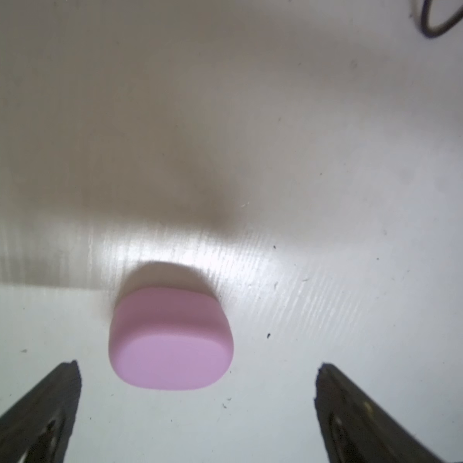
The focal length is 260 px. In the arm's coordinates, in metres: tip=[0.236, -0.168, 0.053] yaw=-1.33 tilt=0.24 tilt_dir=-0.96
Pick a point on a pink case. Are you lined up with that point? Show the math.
Pink case: at (170, 344)
Where the gripper would land: (188, 342)
Error right in the picture ~ -0.007 m
Error up in the picture ~ 0.000 m
Picture right, in the arm's axes = (cos(yaw), sin(yaw)) = (cos(-1.33), sin(-1.33)) = (0.238, -0.971)
Picture up, in the arm's axes = (-sin(yaw), cos(yaw)) = (0.971, 0.238)
Move = error right * picture right + error up * picture up = -0.007 * (0.238, -0.971) + 0.000 * (0.971, 0.238) = (-0.002, 0.007) m
New position = tip + move = (0.236, -0.168) + (-0.002, 0.007) = (0.234, -0.161) m
Distance to move = sqrt((-0.002)**2 + 0.007**2) = 0.007 m
Lined up (within 0.02 m)? 0.007 < 0.02, so yes
